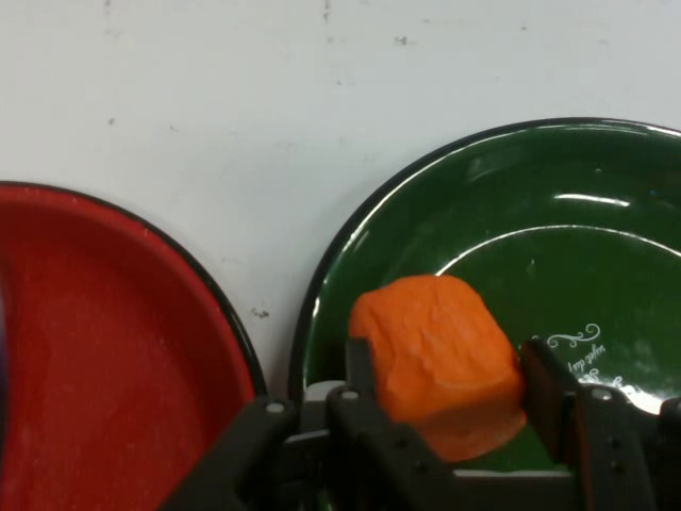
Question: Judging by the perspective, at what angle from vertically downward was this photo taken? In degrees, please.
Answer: Approximately 26 degrees.

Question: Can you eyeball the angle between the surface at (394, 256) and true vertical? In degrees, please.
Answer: Approximately 41 degrees.

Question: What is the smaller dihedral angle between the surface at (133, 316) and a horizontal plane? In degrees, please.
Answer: Approximately 24 degrees.

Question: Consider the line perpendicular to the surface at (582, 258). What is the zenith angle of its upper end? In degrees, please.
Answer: Approximately 5 degrees.

